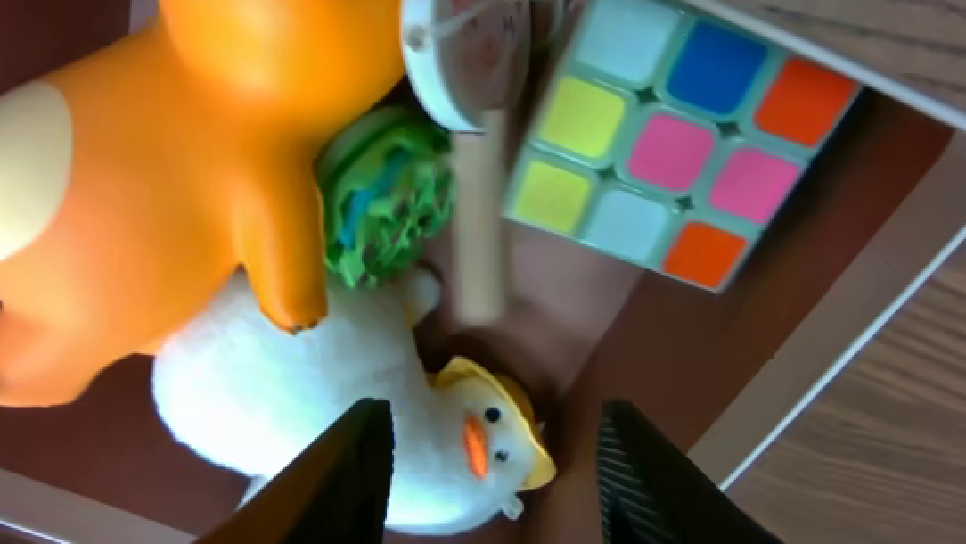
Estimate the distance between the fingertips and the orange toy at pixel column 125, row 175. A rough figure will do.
roughly 3 inches
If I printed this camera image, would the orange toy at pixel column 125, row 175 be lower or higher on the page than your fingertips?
higher
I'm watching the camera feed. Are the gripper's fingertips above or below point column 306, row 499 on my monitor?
above
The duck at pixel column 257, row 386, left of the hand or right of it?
left
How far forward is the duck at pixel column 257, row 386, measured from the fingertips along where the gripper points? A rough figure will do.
roughly 2 inches
